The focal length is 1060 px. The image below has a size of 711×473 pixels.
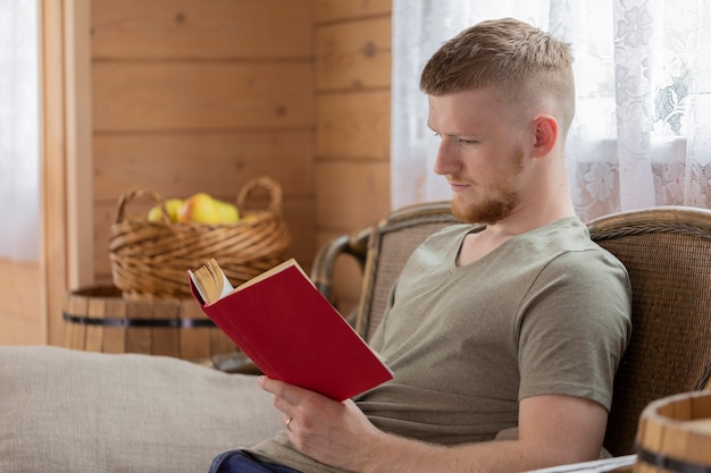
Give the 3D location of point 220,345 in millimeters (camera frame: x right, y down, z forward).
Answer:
(-291, 236, 2287)

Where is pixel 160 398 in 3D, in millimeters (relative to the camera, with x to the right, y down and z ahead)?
(-315, 263, 1708)

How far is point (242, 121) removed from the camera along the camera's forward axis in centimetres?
293

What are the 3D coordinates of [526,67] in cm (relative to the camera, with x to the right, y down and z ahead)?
(22, -22, 138)

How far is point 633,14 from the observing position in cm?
163

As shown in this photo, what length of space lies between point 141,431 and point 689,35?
101cm

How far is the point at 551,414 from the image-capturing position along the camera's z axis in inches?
46.3

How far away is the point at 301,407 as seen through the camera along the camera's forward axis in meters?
1.28

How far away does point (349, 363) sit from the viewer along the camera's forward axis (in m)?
1.19

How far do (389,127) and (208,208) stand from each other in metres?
0.49

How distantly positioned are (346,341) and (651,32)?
0.78 m

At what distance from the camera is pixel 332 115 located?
2855mm

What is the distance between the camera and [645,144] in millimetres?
1637

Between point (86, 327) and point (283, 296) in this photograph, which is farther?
point (86, 327)

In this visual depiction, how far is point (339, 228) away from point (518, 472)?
5.68ft

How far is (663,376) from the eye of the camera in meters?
1.28

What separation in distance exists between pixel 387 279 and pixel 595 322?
739 mm

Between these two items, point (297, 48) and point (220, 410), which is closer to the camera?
point (220, 410)

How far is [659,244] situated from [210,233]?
48.8 inches

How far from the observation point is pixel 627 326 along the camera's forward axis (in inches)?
50.2

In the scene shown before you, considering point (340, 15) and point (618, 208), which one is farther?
point (340, 15)

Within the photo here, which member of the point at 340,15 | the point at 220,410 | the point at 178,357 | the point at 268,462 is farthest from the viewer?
the point at 340,15

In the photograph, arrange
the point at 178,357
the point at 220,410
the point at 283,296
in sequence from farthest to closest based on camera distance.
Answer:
the point at 178,357, the point at 220,410, the point at 283,296
